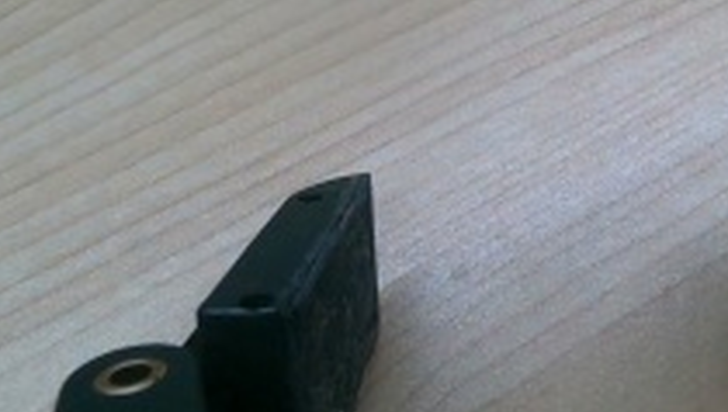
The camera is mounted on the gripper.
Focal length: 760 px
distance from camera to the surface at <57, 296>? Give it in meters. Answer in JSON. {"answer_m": 0.14}
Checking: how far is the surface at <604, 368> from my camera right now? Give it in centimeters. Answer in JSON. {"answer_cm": 12}
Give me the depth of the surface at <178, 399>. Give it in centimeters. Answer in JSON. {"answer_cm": 7}
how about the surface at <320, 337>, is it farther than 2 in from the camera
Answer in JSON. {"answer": true}
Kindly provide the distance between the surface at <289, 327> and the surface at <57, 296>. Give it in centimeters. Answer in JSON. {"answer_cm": 8}
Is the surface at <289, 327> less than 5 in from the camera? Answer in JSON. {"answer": true}
